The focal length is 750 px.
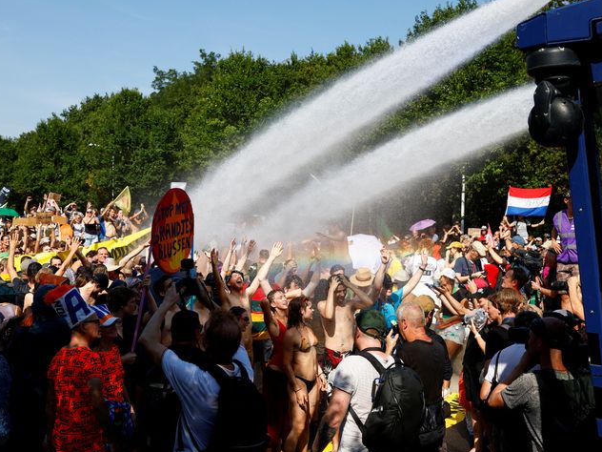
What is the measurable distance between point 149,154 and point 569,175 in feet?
195

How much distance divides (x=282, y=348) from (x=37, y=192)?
66635 mm

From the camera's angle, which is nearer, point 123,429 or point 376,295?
point 123,429

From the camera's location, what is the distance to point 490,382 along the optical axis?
552cm

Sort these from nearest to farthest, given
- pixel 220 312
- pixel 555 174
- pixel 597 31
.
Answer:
pixel 597 31
pixel 220 312
pixel 555 174

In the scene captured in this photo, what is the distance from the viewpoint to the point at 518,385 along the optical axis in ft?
16.2

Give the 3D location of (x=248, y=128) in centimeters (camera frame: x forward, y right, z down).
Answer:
(4815, -339, -626)

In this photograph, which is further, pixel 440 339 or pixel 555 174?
pixel 555 174

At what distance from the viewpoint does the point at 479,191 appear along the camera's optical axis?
43427 mm

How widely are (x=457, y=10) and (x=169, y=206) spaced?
3459 centimetres

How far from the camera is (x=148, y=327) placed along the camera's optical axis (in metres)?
4.94

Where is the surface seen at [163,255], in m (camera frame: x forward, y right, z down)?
(6.64, -1.22, 0.26)

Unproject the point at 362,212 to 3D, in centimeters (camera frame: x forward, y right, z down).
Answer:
(4190, 345, -77)

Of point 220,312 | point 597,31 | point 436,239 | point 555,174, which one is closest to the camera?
point 597,31

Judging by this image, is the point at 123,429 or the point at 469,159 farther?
the point at 469,159

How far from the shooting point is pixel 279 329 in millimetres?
8108

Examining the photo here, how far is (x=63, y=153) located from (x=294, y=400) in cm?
7047

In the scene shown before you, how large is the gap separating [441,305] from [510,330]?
7.72 meters

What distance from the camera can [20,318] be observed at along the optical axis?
812 centimetres

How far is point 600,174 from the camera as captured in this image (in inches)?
139

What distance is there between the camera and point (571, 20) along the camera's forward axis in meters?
3.49

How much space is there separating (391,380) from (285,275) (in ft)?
22.9

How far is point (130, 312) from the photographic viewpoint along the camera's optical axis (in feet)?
24.4
